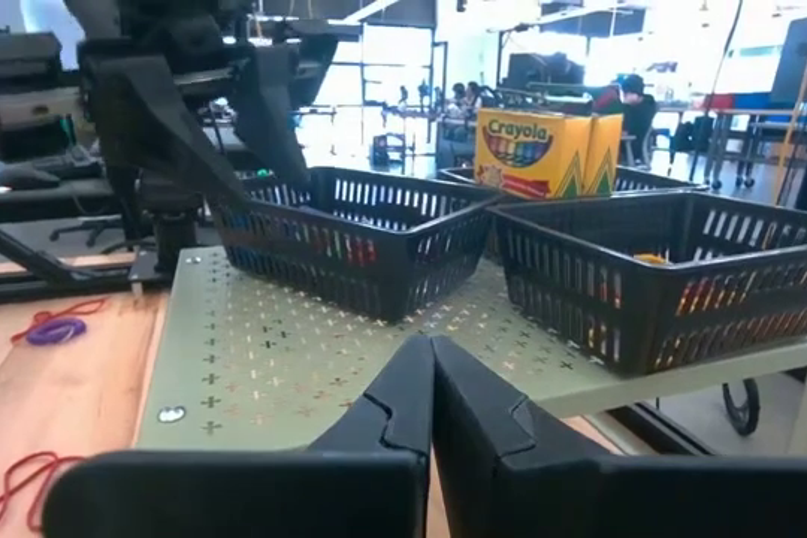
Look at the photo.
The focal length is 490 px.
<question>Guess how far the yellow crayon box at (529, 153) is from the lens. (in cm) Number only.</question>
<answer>30.9</answer>
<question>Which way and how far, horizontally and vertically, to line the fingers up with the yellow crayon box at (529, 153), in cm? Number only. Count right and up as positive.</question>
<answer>+7.8, +1.8</answer>
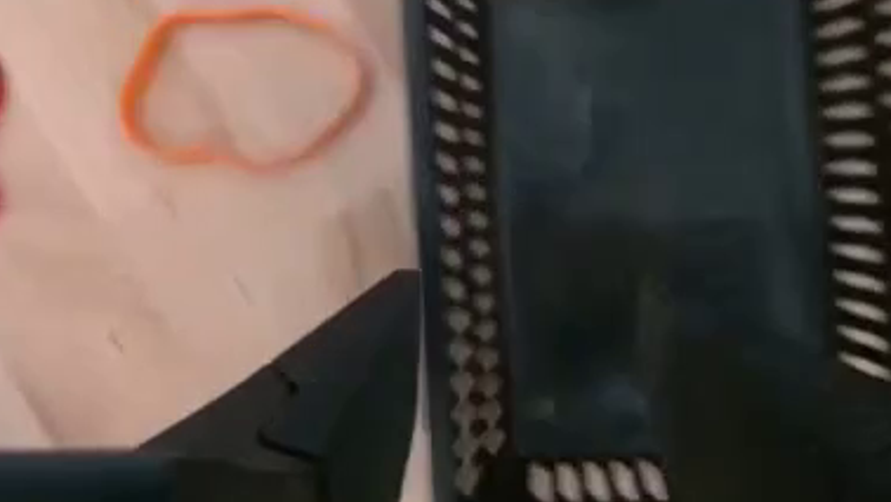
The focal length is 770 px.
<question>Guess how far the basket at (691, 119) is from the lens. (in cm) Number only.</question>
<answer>20.6</answer>
